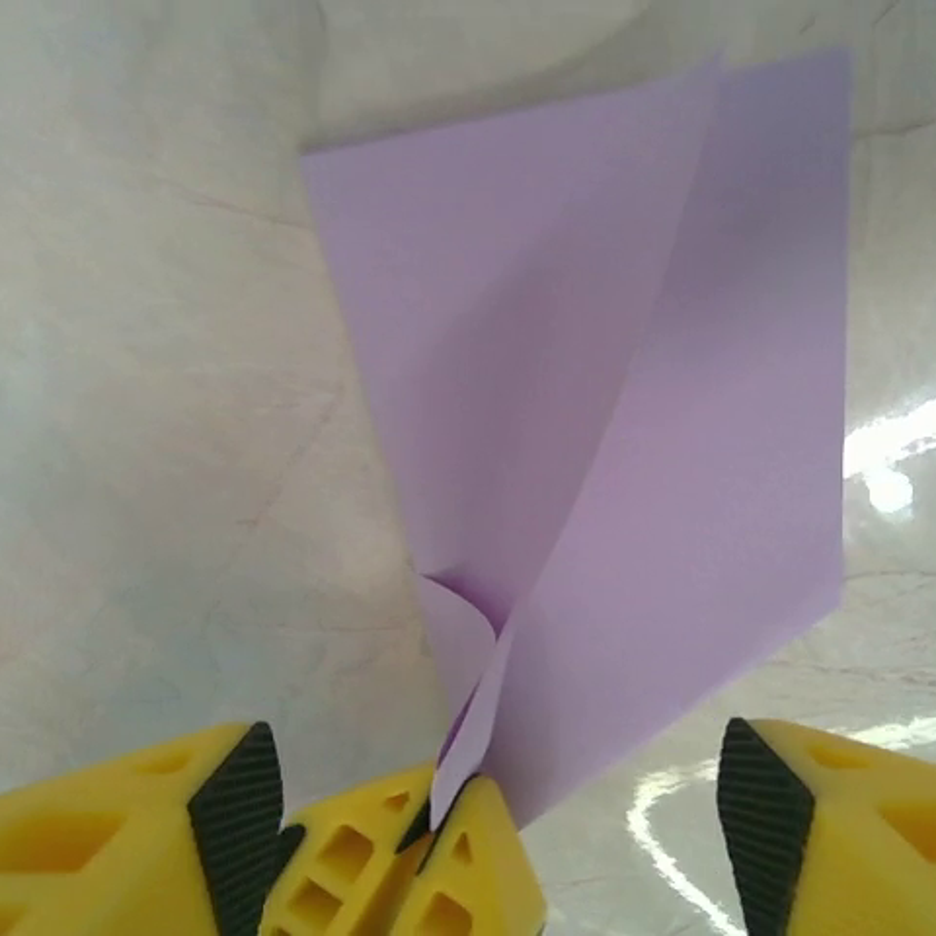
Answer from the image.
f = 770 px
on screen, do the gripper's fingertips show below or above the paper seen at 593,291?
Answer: below
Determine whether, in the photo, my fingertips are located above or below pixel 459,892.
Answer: above
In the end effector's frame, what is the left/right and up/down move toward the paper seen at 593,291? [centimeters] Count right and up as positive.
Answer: 1.8, 4.0
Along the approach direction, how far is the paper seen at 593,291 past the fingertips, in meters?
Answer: 0.072
